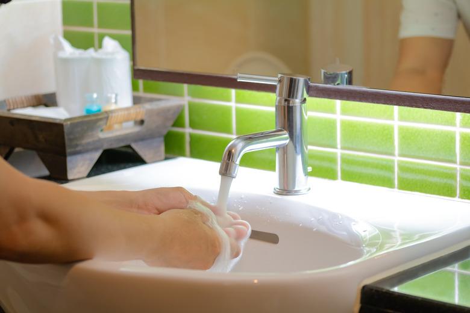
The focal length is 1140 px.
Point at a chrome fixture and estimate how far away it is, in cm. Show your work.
Location: (280, 135)
Edge pixels: (274, 191), (287, 74)
Apparent size = √((287 - 274)² + (191 - 74)²) = 118 px
Real size ≈ 17.2 cm
Depth = focal length × real size / apparent size = 1140 × 17.2 / 118 = 166.2 cm
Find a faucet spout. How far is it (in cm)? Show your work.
Location: (249, 146)
Edge pixels: (220, 164), (284, 130)
Apparent size = √((284 - 220)² + (164 - 130)²) = 72 px
Real size ≈ 9.9 cm
Depth = focal length × real size / apparent size = 1140 × 9.9 / 72 = 156.8 cm
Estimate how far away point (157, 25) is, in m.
1.948
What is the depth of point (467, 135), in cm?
163.1
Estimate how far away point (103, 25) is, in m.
2.075
